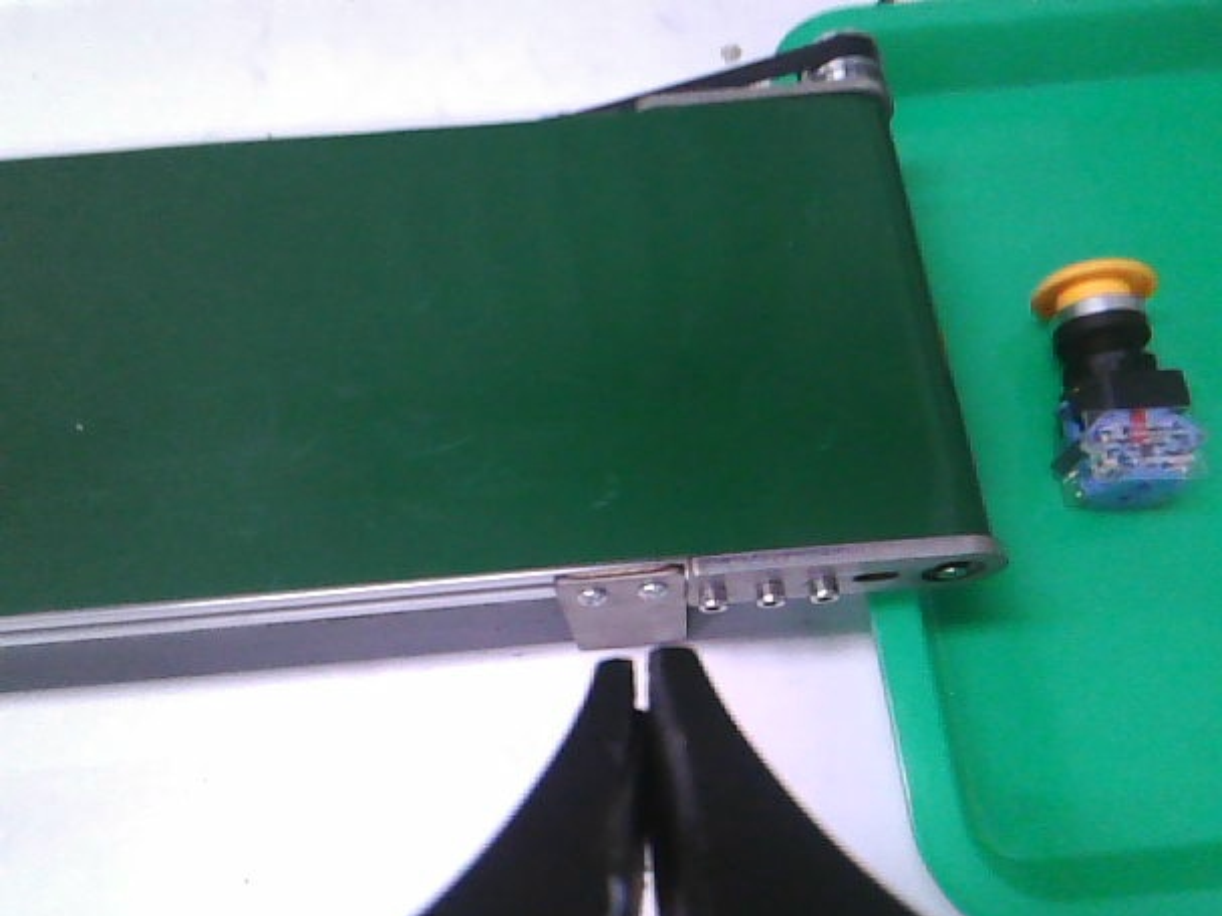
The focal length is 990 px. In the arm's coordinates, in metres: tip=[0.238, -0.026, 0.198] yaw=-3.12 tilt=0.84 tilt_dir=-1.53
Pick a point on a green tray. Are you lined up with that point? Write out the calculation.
Green tray: at (1090, 699)
Going straight down, the gripper lands at: (674, 879)
Gap right in the image ≈ 0.125 m
Gap up in the image ≈ 0.048 m
Image right, in the arm's axes = (cos(yaw), sin(yaw)) = (cos(-3.12), sin(-3.12)) = (-1.000, -0.022)
Image up, in the arm's axes = (-sin(yaw), cos(yaw)) = (0.022, -1.000)
Move = gap right × image right + gap up × image up = 0.125 × (-1.000, -0.022) + 0.048 × (0.022, -1.000) = (-0.124, -0.051) m
Target = tip + move = (0.238, -0.026) + (-0.124, -0.051) = (0.114, -0.077) m
Length of the move = √((-0.124)² + (-0.051)²) = 0.134 m
Lined up (within 0.02 m)? 0.134 ≥ 0.02, so no
